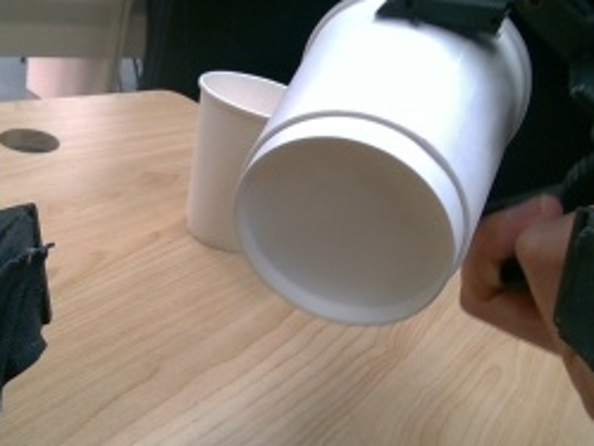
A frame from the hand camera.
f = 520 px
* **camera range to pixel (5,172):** 37.1 centimetres
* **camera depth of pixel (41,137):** 44.1 centimetres
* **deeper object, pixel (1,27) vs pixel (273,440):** pixel (1,27)
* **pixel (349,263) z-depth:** 15.1 centimetres
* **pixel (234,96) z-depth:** 37.8 centimetres
